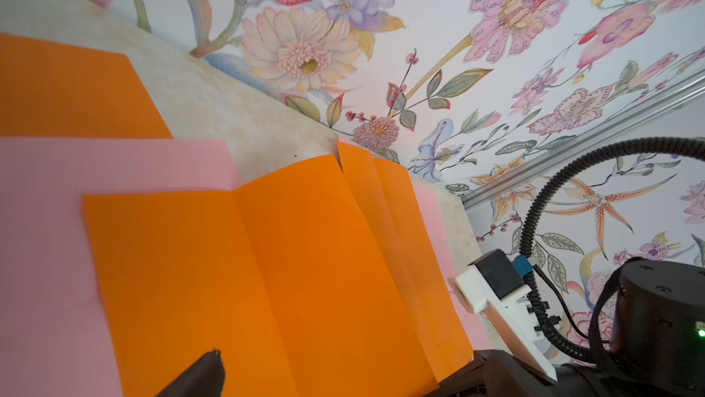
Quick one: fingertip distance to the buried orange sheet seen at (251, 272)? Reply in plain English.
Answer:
Looks like 17.0 cm.
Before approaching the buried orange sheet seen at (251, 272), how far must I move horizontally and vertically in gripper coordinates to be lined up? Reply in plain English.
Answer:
The gripper should go 9.2 cm left and 6.1 cm down.
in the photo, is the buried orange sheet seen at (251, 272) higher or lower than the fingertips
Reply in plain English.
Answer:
In the photo, the buried orange sheet seen at (251, 272) appears higher than the fingertips.
